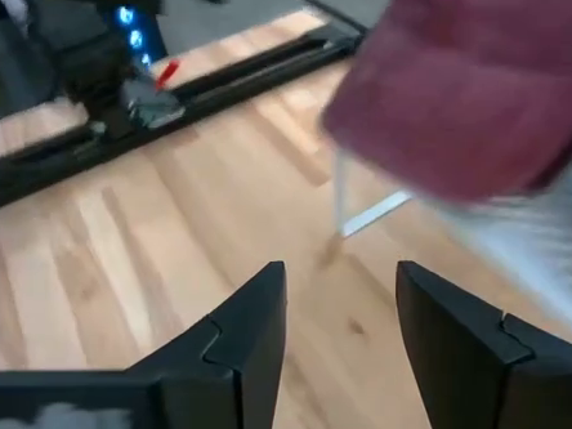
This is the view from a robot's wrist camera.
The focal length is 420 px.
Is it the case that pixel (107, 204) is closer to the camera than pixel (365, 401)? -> no
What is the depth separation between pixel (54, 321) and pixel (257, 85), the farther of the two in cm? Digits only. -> 20.6
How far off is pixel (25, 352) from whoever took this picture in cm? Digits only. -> 39.5
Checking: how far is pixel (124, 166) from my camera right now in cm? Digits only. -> 54.8
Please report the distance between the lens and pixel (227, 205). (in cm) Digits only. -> 48.9
